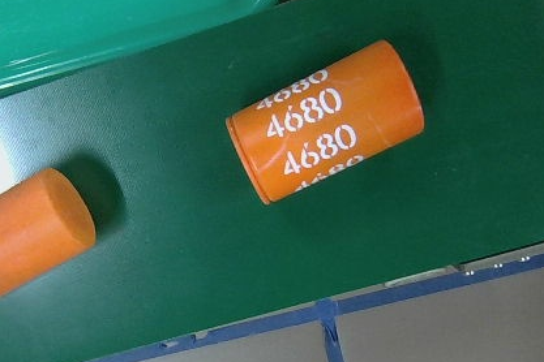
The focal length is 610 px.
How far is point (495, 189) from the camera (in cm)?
30.1
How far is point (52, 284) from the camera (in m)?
0.333
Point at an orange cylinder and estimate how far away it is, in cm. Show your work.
Position in the image: (356, 107)
Opposite edges: (243, 164), (411, 80)
Apparent size = √((411 − 243)² + (164 − 80)²) = 188 px
Real size ≈ 7.7 cm
Distance = focal length × real size ÷ apparent size = 610 × 7.7 ÷ 188 = 25.0 cm
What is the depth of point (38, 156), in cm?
32.2
